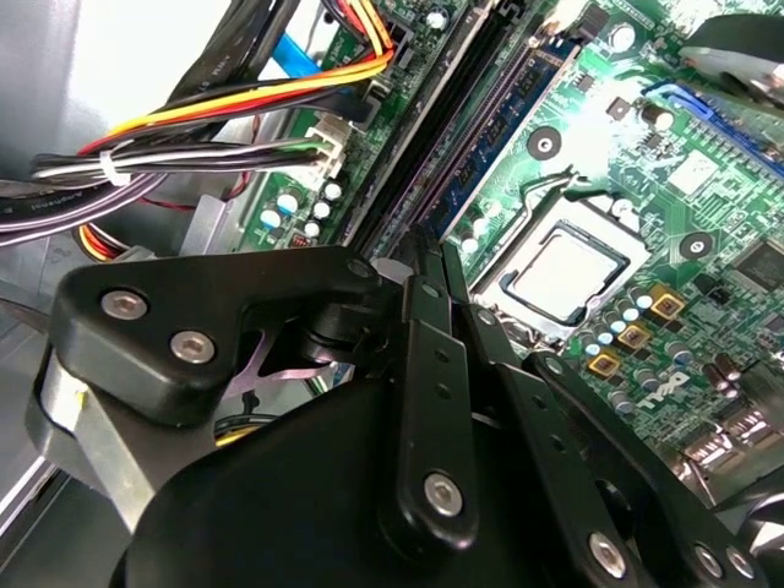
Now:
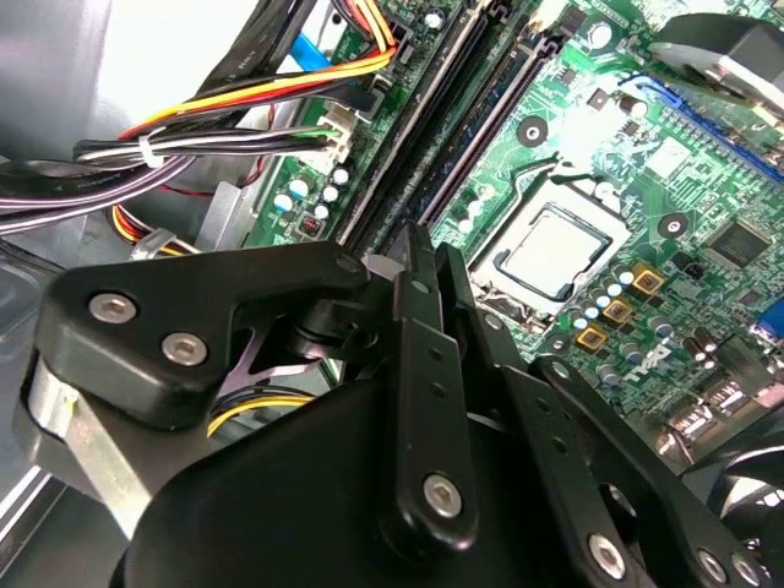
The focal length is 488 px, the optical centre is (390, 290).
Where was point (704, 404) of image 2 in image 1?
[724, 433]
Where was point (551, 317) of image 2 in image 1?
[561, 342]
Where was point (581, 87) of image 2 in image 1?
[599, 95]
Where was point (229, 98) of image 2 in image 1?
[203, 109]
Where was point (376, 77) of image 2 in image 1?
[372, 83]
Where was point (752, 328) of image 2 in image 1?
[778, 355]
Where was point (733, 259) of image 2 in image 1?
[760, 281]
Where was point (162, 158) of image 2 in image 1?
[128, 176]
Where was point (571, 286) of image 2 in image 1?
[583, 309]
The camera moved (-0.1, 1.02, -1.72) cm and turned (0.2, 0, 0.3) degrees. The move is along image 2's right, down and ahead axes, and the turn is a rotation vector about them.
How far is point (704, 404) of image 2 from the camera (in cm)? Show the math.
Same point in image 1: (724, 433)
Lens distortion: small
Corrected for the turn = (724, 433) rotated by (-0.2, 0, -0.3) degrees = (725, 433)
Disparity in y = 433 - 404 = 29 px
Pixels from centre = 433 - 290 = 143 px
Depth = (focal length × move down - pixels from centre × move ahead) / disparity = (488 × 1.02 - 143 × (-1.72)) / 29 = (497.76 - (-245.96)) / 29 = 743.72 / 29 = 25.6 cm
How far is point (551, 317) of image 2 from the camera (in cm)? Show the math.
Same point in image 1: (561, 342)
Lens distortion: small
Corrected for the turn = (561, 342) rotated by (-0.2, 0, -0.3) degrees = (561, 343)
Disparity in y = 343 - 317 = 26 px
Pixels from centre = 343 - 290 = 53 px
Depth = (focal length × move down - pixels from centre × move ahead) / disparity = (488 × 1.02 - 53 × (-1.72)) / 26 = (497.76 - (-91.16)) / 26 = 588.92 / 26 = 22.7 cm
